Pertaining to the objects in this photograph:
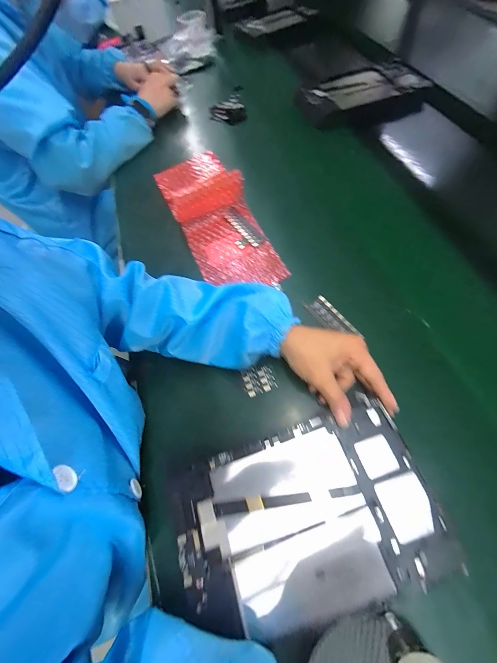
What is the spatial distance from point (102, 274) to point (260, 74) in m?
0.829

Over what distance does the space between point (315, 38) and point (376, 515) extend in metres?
1.235

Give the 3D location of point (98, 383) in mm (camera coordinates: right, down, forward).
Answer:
(-136, 47, 242)

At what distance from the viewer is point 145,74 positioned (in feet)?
2.121

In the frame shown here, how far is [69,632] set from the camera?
0.203 m

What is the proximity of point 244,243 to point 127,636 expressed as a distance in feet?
1.555

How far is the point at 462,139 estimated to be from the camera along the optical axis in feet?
1.740

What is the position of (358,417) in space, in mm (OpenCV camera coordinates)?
(115, 91, 280)

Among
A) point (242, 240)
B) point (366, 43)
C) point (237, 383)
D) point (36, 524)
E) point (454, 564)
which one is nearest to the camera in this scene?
point (36, 524)

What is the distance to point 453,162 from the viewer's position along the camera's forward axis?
55.1 centimetres

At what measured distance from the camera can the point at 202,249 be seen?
0.440 meters

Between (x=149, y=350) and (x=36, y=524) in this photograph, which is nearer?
(x=36, y=524)

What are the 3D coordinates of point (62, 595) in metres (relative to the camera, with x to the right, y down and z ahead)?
(-0.145, 0.206, 0.208)

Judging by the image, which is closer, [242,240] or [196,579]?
[196,579]

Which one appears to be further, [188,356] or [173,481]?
[188,356]

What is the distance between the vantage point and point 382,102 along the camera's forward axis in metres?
0.532

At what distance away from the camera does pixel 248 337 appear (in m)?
0.281

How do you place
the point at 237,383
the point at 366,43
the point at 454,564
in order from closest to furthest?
the point at 454,564, the point at 237,383, the point at 366,43

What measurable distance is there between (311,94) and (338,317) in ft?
1.776

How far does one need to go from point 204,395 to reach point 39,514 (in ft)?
0.621

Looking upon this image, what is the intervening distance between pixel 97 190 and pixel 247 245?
413 millimetres

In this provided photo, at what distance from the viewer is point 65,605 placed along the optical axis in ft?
0.680

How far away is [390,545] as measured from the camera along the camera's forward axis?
23.1 cm
